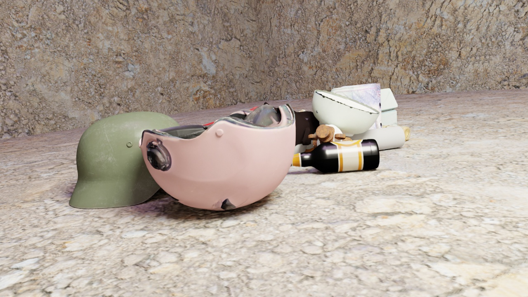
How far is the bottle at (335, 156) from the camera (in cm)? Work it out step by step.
Opposite edges: (292, 160), (379, 154)
Real span ≈ 17.1 cm
Span in the image = √((379 - 292)² + (160 - 154)²) = 87 px
Focal length ≈ 380 px
Distance from the camera = focal length · real span / span in the image = 380 · 17.1 / 87 = 74.7 cm
